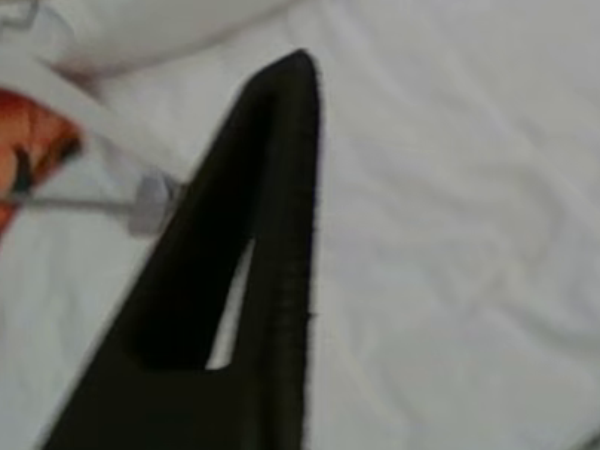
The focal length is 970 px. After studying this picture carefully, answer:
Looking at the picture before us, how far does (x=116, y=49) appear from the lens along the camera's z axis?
891mm

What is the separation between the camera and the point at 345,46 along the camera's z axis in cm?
89.8

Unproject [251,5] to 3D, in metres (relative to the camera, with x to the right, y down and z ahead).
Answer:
(-0.045, -0.214, 0.923)

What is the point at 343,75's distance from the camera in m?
0.874

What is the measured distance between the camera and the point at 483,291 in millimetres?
668

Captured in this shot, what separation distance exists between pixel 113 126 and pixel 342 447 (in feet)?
1.186

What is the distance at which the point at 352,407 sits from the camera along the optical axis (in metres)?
0.633

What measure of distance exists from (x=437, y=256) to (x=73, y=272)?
0.936 ft

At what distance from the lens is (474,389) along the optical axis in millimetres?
617

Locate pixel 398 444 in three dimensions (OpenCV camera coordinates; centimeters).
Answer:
(6.3, 13.5, 60.4)

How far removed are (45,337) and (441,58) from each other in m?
0.407

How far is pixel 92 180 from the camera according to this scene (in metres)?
0.848

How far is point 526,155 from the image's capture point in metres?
0.748

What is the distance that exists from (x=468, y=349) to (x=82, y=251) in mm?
329

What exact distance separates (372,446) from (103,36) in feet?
1.514

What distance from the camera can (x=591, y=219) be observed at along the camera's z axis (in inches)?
27.01

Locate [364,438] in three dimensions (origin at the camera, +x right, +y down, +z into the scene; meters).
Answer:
(0.043, 0.132, 0.614)
